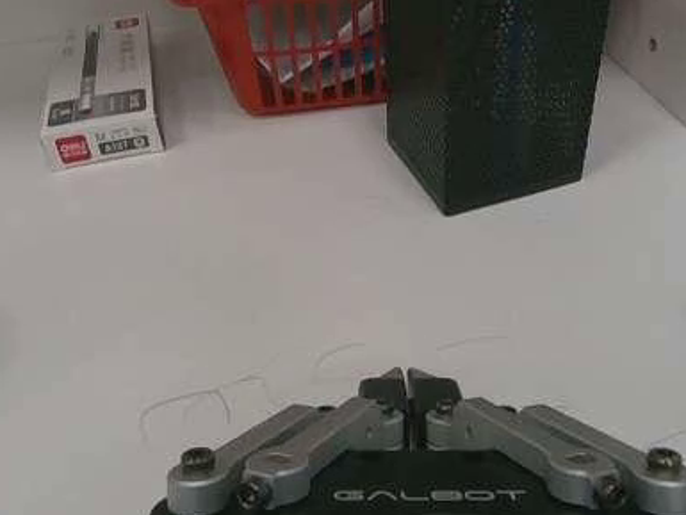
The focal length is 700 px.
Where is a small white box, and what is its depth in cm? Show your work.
Position in the image: (100, 116)
Opposite edges: (47, 98), (151, 85)
Size in pixels = sqrt((151 - 47)^2 + (98 - 85)^2) = 105 px
Actual size ≈ 5.5 cm
Depth = focal length * actual size / size in pixels = 700 * 5.5 / 105 = 36.7 cm
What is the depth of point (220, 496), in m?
0.12
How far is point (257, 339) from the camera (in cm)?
26.0
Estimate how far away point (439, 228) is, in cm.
30.5
